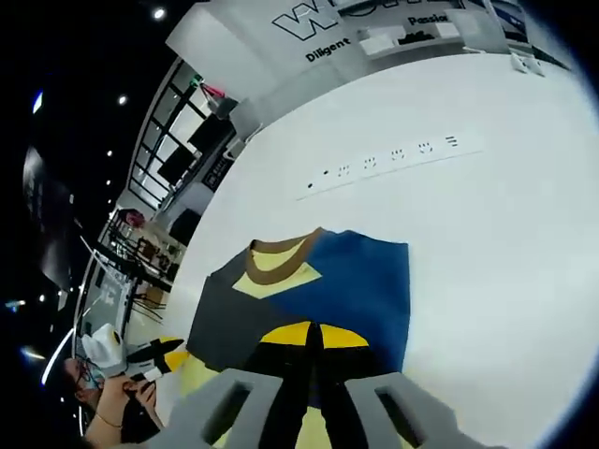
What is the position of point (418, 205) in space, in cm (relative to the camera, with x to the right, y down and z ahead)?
(11.1, -3.0, 18.3)

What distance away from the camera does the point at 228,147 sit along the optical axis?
6.400 feet

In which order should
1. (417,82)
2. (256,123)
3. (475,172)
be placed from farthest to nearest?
(256,123) > (417,82) > (475,172)

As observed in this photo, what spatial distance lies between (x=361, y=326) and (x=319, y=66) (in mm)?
933

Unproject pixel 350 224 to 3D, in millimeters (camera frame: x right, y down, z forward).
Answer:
(44, -10, 223)

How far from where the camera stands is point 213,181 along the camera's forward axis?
186.0 cm

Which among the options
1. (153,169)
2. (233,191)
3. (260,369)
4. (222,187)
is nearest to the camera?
(260,369)

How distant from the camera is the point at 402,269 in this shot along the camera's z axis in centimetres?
15.2

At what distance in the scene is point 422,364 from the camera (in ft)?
0.347

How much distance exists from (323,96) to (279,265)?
2.322 ft

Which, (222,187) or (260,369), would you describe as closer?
(260,369)

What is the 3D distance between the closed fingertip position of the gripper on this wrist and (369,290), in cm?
5.2

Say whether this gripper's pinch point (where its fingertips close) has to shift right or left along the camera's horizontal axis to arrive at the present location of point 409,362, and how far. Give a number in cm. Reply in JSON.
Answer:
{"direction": "right", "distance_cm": 6.3}

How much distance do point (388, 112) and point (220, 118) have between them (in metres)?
2.352

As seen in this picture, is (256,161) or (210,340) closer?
(210,340)

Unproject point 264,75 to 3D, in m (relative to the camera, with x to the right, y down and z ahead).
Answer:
(-0.532, -1.791, 1.641)

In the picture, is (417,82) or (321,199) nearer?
(321,199)

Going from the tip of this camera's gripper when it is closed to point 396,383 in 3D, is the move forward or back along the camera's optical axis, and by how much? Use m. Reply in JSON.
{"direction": "back", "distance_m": 0.076}

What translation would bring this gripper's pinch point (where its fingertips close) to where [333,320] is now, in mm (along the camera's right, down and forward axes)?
(8, 22, 36)

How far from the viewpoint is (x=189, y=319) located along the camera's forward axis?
0.320 m

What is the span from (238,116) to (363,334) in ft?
7.397

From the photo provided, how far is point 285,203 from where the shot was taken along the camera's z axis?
326 millimetres

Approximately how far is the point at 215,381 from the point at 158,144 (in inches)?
195.64

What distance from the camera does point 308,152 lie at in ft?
1.285

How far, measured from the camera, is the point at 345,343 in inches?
3.34

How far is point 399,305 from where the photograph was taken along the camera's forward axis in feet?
0.455

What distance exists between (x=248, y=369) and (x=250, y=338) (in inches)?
6.50
